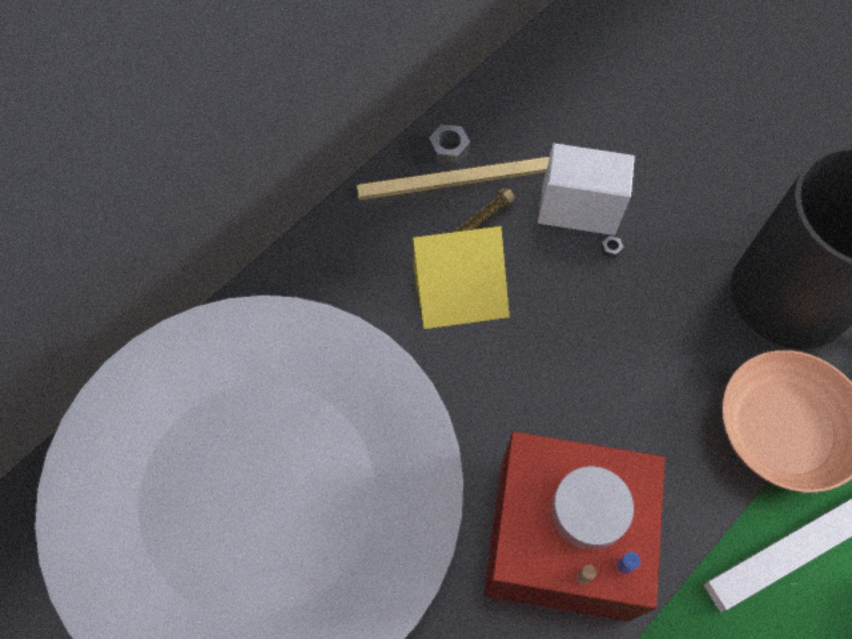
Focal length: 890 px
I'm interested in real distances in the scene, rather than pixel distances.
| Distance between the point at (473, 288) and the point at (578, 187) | 9.5 centimetres |
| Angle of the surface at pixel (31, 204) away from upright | 0° |
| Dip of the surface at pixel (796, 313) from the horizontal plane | 90° |
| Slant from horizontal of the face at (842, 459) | 44° |
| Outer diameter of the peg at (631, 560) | 0.9 centimetres |
